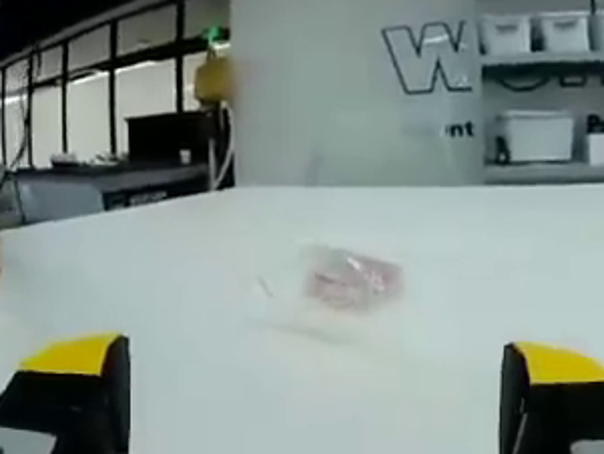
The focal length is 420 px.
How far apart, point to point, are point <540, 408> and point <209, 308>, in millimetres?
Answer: 297 mm
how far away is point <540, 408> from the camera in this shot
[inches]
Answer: 3.0 in
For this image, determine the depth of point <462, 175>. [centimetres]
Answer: 257.8 cm
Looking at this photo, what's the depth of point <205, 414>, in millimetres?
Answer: 199 mm
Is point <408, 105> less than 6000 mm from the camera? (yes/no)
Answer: Yes
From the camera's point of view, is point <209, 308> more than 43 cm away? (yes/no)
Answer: No
